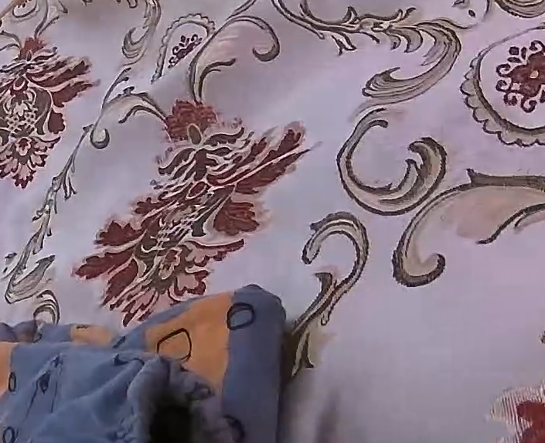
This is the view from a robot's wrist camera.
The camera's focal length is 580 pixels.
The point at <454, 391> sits 13.7 centimetres from the camera.
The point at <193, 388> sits 13.7 centimetres from the camera.
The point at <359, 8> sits 35.3 centimetres from the camera.
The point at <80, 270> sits 35.5 centimetres from the camera.
